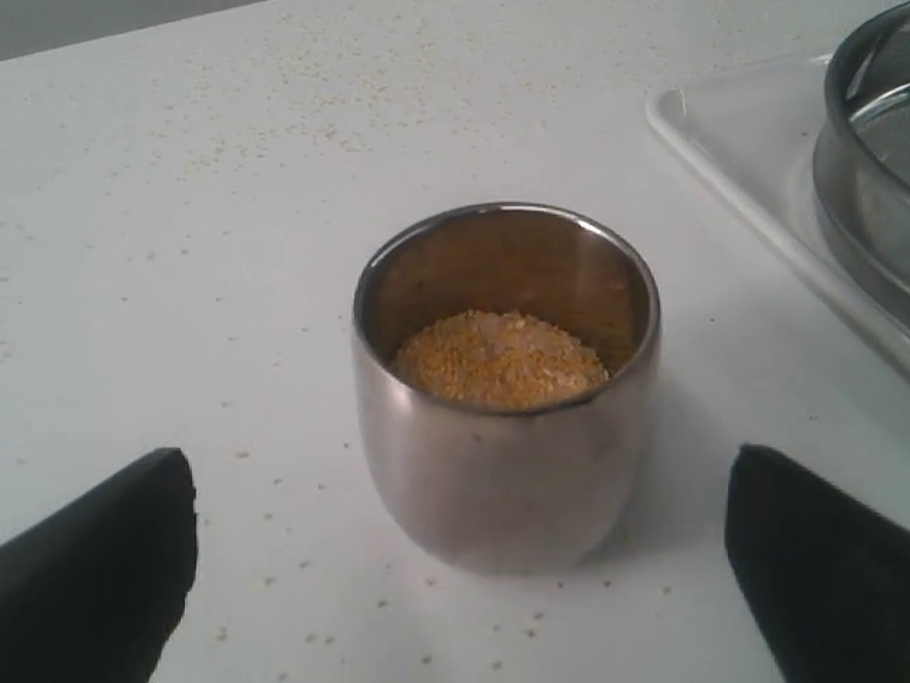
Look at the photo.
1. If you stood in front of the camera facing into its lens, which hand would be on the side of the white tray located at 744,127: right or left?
Left
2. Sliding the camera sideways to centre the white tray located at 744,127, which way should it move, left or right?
Right
